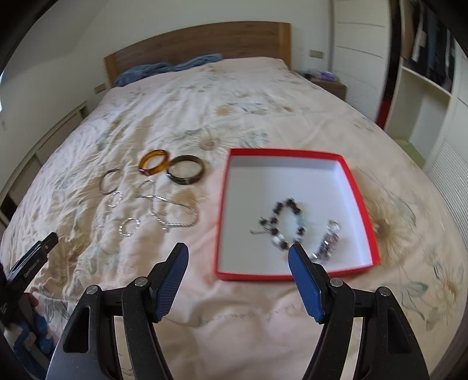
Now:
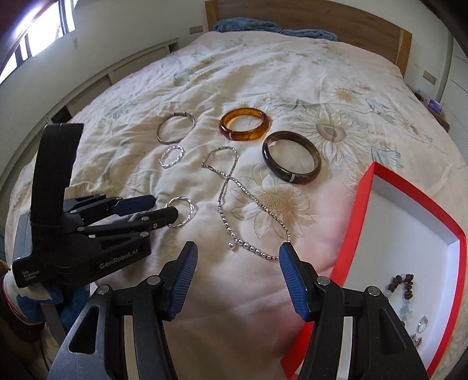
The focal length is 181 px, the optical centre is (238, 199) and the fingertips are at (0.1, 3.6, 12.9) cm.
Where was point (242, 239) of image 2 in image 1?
[169, 223]
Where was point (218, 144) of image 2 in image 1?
[141, 181]
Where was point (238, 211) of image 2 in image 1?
[163, 211]
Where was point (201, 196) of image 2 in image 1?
[141, 213]
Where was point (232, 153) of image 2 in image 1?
[151, 183]
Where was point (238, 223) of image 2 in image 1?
[165, 217]
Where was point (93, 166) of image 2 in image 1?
[64, 225]
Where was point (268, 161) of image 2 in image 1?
[172, 178]
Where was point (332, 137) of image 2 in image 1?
[210, 147]
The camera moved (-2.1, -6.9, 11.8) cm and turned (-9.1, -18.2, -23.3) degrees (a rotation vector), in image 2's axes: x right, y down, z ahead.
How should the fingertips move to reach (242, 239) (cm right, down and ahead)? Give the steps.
In image 1: (169, 223)
Lens distortion: small
Corrected for the turn = (169, 223) rotated by (9.1, 18.2, 23.3) degrees = (230, 178)
Shift in y = 178 − 239 = -61 px
Pixels from centre = 178 − 199 = -21 px
Depth = (focal length × move down − pixels from centre × move ahead) ÷ shift = (181 × (-6.9) − (-21) × 11.8) ÷ (-61) = (-1248.9 − (-247.8)) ÷ (-61) = -1001.1 ÷ (-61) = 16.4 cm
Right of the camera = (x − centre x) × depth ÷ focal length = (242 − 238) × 16.4 ÷ 181 = 0.4 cm
Down from the camera = (y − centre y) × depth ÷ focal length = (239 − 199) × 16.4 ÷ 181 = 3.6 cm
From the fingertips = (right, down, depth) − fingertips = (0.4, 3.6, 16.4) − (0.1, 3.6, 12.9) = (0.3, 0.0, 3.5) cm
Would the fingertips close on that exact spot? no
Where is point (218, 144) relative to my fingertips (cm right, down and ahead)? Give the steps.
In image 1: (141, 181)
Lens distortion: too large to triangulate
Depth by eye ≈ 24.3 cm
Right of the camera ≈ -2.7 cm
Down from the camera ≈ -7.6 cm
From the fingertips = (right, down, depth) − fingertips = (-2.7, -7.6, 24.3) − (0.1, 3.6, 12.9) = (-2.8, -11.2, 11.4) cm
Would the fingertips close on that exact spot? no
